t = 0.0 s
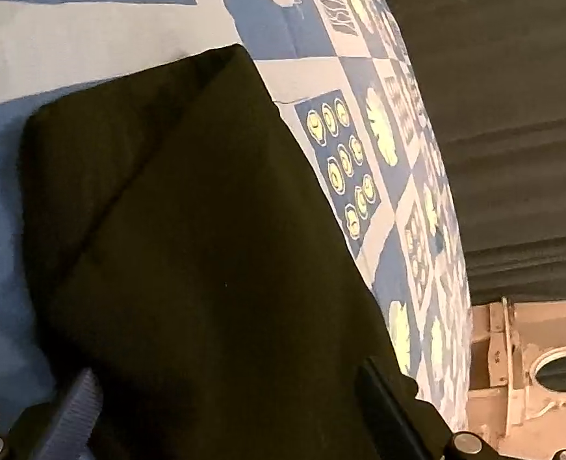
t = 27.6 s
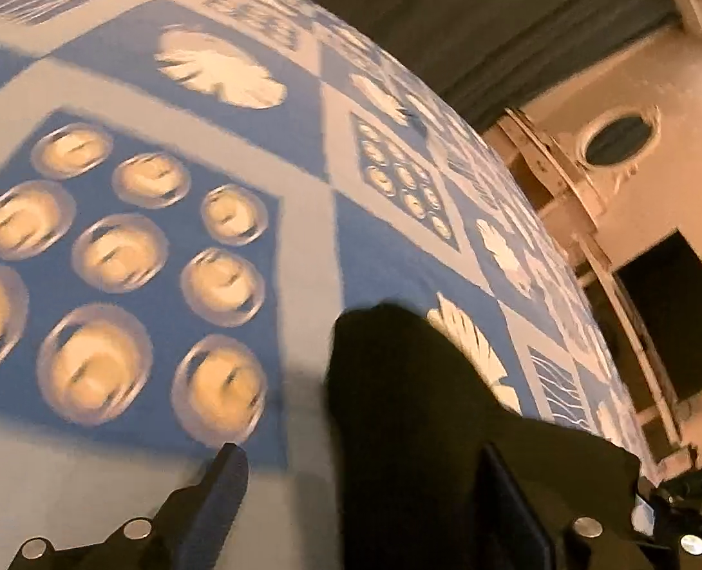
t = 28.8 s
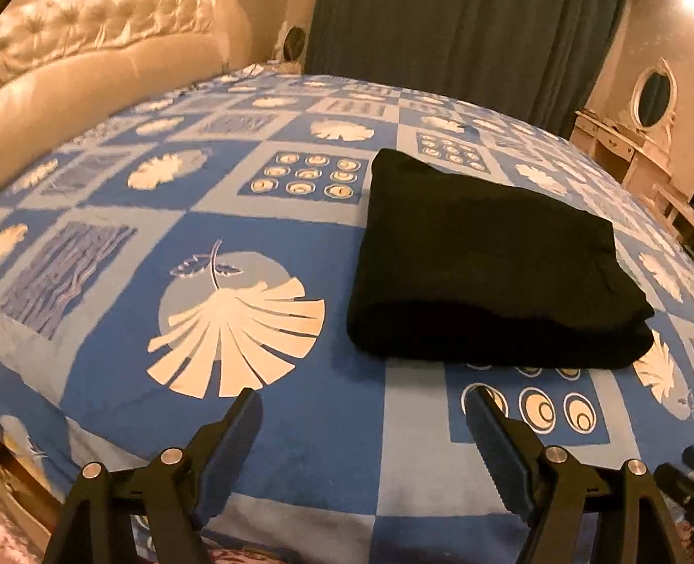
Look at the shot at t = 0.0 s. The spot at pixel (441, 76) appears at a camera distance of 8.8 feet.
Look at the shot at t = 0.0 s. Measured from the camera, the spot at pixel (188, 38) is 0.7 feet away.
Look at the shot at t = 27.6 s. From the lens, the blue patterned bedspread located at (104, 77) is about 0.7 feet away.
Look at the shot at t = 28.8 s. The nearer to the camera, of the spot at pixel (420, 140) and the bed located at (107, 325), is the bed located at (107, 325).
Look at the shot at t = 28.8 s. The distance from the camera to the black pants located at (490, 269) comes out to 0.7 feet.
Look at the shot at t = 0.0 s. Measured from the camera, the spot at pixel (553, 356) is 8.9 feet away.
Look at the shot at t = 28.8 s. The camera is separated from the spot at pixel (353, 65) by 8.0 feet.
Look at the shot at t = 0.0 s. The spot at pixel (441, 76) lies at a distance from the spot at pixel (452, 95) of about 0.5 feet.
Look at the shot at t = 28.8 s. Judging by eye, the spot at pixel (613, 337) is 0.6 feet from the camera.
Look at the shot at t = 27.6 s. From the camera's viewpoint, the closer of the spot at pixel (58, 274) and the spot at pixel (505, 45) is the spot at pixel (58, 274).
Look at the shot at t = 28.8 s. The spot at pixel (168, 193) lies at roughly 1.2 feet from the camera.
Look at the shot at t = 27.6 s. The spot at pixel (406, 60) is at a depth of 8.5 feet.
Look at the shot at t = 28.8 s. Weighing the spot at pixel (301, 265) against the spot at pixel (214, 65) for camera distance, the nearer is the spot at pixel (301, 265).
